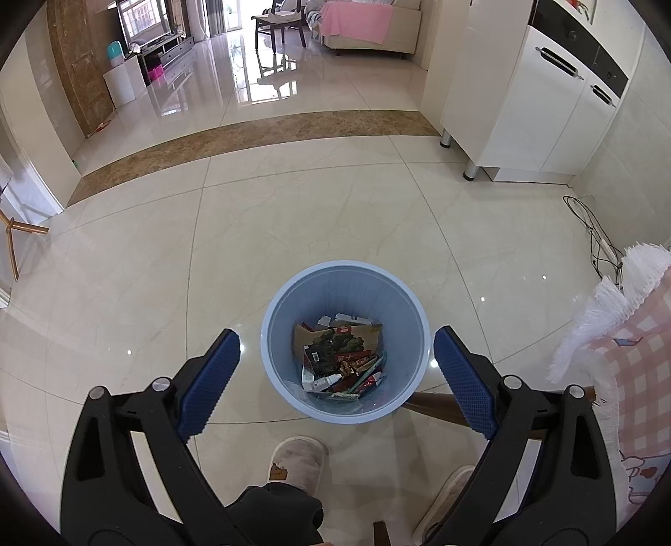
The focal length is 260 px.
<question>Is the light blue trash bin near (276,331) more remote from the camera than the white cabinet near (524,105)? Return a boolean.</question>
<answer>False</answer>
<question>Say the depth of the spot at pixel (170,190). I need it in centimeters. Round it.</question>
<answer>Roughly 85 cm from the viewpoint.</answer>
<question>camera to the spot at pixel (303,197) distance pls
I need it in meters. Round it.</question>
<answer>Roughly 0.83 m from the viewpoint.</answer>
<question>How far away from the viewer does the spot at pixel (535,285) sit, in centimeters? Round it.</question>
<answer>Maybe 69 cm.</answer>
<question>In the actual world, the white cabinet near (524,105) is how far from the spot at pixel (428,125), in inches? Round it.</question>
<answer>Around 24 in, point to point.</answer>
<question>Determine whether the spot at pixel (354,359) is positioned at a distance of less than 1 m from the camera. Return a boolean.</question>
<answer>True</answer>
